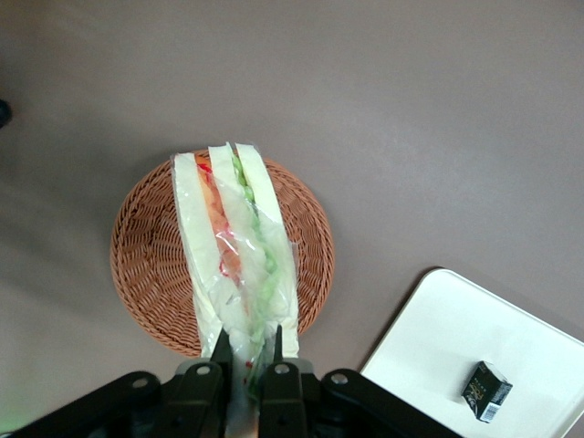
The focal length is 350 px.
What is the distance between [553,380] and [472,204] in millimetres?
345

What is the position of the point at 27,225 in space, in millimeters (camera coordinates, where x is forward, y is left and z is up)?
(500, 379, -3)

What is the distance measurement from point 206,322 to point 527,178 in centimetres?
53.3

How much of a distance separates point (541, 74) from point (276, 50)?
1.201 ft

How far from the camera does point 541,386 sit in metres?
0.592

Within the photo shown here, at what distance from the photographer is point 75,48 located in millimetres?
454

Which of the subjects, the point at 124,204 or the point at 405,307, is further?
the point at 405,307

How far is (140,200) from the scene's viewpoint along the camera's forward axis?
445 millimetres

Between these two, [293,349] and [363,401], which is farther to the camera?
[293,349]

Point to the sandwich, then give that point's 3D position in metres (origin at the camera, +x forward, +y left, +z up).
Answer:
(239,260), at (0.160, 0.025, -0.017)

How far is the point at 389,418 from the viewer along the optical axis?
9.2 cm

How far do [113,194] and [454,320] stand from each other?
548 mm

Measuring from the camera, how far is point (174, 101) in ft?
1.550

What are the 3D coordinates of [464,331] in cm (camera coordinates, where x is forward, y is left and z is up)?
(56.3, -27.3, -17.3)

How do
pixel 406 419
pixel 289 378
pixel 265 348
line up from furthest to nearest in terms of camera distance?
pixel 265 348 → pixel 289 378 → pixel 406 419

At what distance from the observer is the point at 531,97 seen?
1.610 feet

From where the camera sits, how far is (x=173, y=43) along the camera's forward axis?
457 millimetres

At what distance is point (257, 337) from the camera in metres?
0.146
